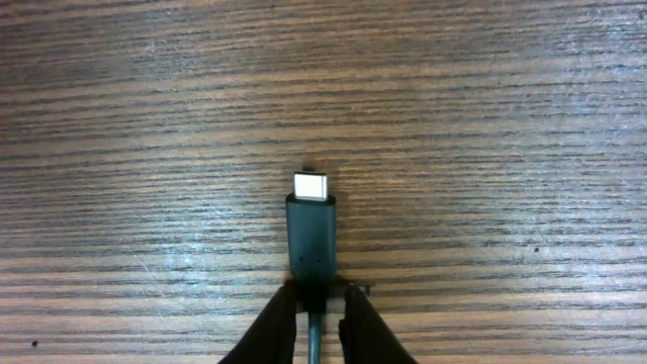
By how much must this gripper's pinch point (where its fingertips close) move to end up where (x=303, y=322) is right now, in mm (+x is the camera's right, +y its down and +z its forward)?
(-5, 8, 4)

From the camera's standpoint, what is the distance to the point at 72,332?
0.354 feet

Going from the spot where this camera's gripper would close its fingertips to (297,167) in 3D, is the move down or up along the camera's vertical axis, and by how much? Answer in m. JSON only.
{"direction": "up", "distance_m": 0.038}

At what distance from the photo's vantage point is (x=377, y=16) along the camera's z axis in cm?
6.8

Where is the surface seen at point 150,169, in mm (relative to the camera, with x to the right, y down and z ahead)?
(-44, -3, 84)

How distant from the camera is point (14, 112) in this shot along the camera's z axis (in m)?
0.080

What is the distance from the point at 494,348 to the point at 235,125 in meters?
0.101

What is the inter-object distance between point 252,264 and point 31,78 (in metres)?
0.070

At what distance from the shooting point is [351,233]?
8.7 centimetres

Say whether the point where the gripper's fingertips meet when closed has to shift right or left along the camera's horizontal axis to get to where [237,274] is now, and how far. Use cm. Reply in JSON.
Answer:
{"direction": "left", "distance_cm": 2.4}

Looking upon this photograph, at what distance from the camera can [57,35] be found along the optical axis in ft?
0.237

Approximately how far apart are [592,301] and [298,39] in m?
0.107

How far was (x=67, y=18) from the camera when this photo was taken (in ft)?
0.233

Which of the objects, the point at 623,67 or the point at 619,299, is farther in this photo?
the point at 619,299

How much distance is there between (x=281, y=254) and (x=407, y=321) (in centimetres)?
4.4

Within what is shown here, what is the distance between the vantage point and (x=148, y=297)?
0.329 feet

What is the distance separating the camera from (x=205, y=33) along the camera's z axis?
7.1cm

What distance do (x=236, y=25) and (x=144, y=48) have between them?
0.071 feet

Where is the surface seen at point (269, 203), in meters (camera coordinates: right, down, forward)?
(-0.013, 0.006, 0.086)

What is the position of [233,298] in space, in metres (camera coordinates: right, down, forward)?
(-0.026, 0.035, 0.098)

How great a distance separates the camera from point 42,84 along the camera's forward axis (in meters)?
0.077

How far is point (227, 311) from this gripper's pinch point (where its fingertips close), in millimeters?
29

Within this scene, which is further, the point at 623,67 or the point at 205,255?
the point at 205,255

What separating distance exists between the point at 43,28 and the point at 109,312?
0.082 metres

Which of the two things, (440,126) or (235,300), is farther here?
(235,300)
